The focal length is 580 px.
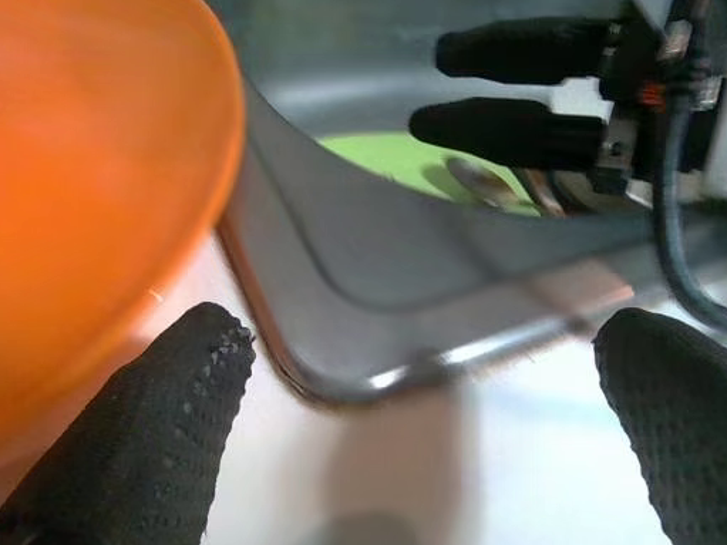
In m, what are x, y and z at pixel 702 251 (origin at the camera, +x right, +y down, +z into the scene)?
(0.116, -0.007, 0.191)

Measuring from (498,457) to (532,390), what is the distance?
2.2cm

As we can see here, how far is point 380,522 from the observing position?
0.12 m

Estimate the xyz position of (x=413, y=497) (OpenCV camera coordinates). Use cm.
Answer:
(1.1, 5.1, 12.6)

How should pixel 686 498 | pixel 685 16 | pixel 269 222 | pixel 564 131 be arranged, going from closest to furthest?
pixel 686 498 → pixel 685 16 → pixel 269 222 → pixel 564 131

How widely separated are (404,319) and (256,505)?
0.06m

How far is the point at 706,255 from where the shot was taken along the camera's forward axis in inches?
7.51

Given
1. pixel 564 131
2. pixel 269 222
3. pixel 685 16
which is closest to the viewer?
pixel 685 16

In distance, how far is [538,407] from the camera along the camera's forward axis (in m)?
0.14

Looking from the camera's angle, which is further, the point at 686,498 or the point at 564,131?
the point at 564,131

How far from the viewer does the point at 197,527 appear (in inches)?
2.99

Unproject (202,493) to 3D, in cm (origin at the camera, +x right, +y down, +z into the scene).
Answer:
(-2.2, 3.1, 7.8)

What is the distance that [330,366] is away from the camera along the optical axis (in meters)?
0.14

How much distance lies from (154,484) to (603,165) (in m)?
0.18

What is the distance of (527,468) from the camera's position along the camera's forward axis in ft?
0.44

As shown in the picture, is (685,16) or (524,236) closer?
(685,16)

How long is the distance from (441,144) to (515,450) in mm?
155

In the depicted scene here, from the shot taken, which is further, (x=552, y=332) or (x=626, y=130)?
(x=626, y=130)

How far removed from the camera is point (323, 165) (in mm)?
195

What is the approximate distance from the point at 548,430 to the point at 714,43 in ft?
0.34

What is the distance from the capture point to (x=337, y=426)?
13.3 cm

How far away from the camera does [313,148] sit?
0.661 ft

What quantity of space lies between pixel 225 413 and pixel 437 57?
0.22 meters
